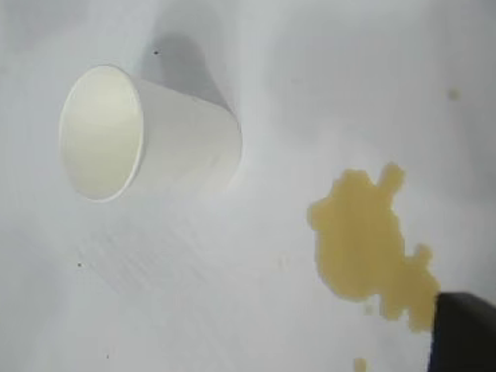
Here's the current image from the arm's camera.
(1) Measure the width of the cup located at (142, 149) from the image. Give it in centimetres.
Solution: approximately 5.3cm
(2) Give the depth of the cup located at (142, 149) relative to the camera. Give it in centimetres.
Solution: approximately 31.2cm
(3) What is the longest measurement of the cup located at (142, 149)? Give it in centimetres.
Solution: approximately 9.6cm
